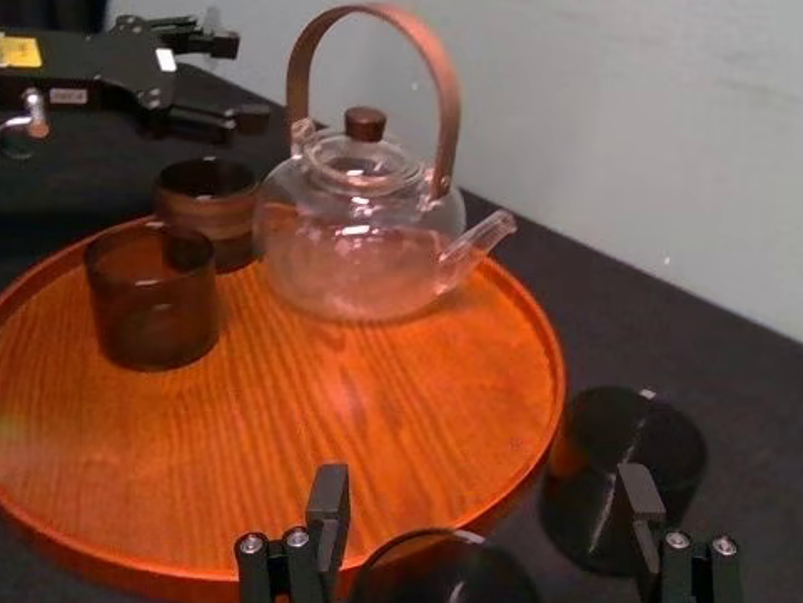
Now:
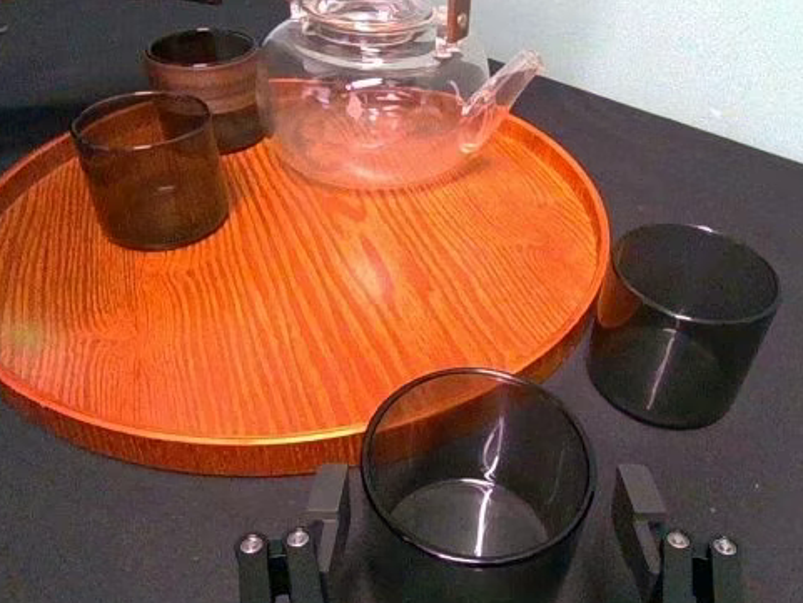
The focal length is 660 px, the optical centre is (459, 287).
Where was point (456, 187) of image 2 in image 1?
[429, 322]
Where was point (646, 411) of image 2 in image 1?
[588, 556]
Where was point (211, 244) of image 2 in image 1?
[200, 367]
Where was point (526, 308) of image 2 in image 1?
[487, 448]
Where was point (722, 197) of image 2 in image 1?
[667, 344]
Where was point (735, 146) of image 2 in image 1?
[681, 292]
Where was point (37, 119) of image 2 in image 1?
[39, 224]
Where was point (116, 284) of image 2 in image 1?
[109, 404]
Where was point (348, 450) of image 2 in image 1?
hidden
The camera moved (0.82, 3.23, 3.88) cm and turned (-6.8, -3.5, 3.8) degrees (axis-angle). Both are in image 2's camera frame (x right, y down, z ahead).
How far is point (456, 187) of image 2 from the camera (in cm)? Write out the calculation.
Match in image 1: (429, 322)
Lens distortion: small
Without the rotation = (429, 322) rotated by (6.8, 3.5, -3.8) degrees = (469, 244)
Disparity in y = 244 - 187 = 57 px
Pixels from centre = 244 - 287 = -43 px
Depth = (focal length × move down - pixels from centre × move ahead) / disparity = (660 × 3.23 - (-43) × 3.88) / 57 = (2131.8 - (-166.84)) / 57 = 2298.64 / 57 = 40.3 cm
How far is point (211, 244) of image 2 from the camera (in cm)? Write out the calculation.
Match in image 1: (200, 367)
Lens distortion: small
Without the rotation = (200, 367) rotated by (6.8, 3.5, -3.8) degrees = (251, 303)
Disparity in y = 303 - 244 = 59 px
Pixels from centre = 303 - 287 = 16 px
Depth = (focal length × move down - pixels from centre × move ahead) / disparity = (660 × 3.23 - 16 × 3.88) / 59 = (2131.8 - 62.08) / 59 = 2069.72 / 59 = 35.1 cm
